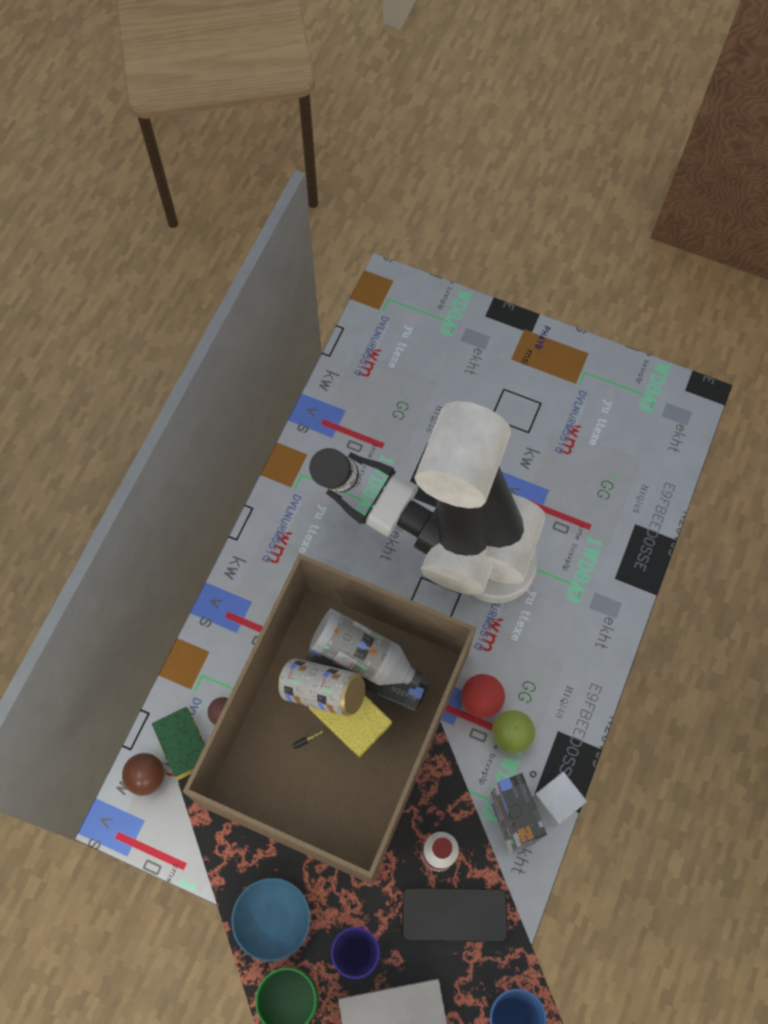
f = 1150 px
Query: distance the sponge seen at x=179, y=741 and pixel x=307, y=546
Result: 39 cm
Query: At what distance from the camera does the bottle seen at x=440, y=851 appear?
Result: 170 cm
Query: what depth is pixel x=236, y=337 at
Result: 207 cm
